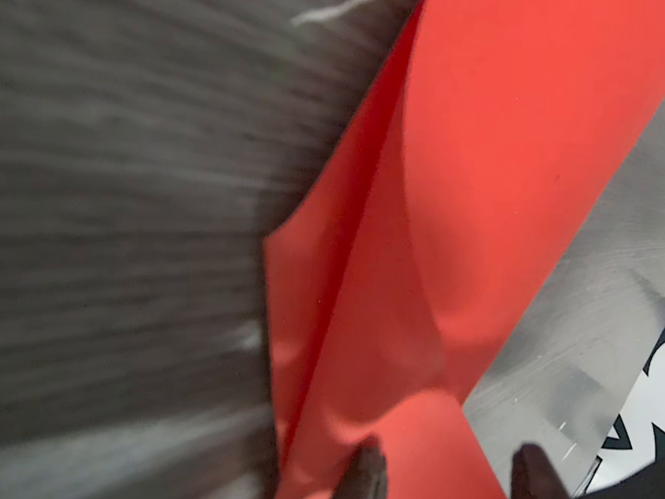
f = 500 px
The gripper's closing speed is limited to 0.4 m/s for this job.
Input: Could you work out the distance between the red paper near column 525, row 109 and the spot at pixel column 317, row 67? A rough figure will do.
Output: 47 millimeters.
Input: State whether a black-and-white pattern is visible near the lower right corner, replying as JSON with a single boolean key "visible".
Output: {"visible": true}
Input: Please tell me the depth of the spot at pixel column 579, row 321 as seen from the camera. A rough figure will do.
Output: 230 millimeters.
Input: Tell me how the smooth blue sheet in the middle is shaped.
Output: It's red, not blue, and it's folded.
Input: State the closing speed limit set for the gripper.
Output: The gripper's closing speed limit is 0.4 m/s.
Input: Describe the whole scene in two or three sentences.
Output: A folded red sheet that looks like paper runs across the view, with creases and overlapping layers. To its left is a dark grey surface with a streaky, wood-like grain, and to its right is a shiny grey surface. Dark gripper tips show at the bottom edge, and a black-and-white pattern is partly visible in the lower right corner.
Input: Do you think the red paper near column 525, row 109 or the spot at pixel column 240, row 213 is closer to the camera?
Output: The spot at pixel column 240, row 213.
